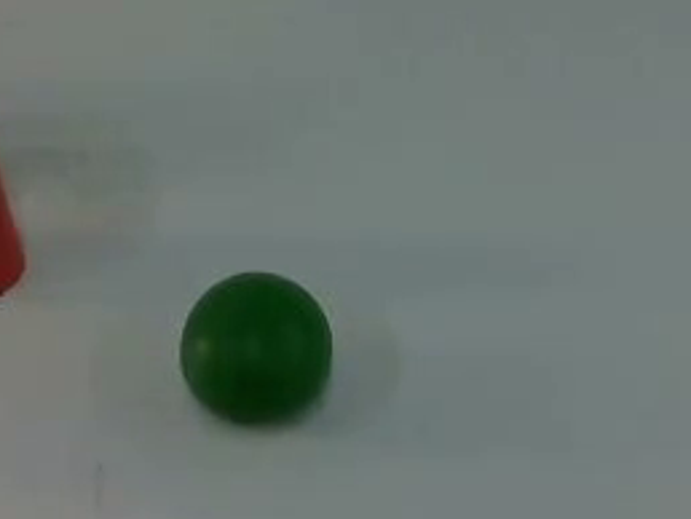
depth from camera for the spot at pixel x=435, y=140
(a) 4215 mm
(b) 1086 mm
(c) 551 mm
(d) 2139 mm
c
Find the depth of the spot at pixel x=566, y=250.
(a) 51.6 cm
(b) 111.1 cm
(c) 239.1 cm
a
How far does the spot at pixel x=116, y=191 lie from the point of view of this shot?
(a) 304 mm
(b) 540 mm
b
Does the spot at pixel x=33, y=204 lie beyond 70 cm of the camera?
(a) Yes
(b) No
b
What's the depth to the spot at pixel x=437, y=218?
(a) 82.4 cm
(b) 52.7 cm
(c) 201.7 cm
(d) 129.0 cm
b
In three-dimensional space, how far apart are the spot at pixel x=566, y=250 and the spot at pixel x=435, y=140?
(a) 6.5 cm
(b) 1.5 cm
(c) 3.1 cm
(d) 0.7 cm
a
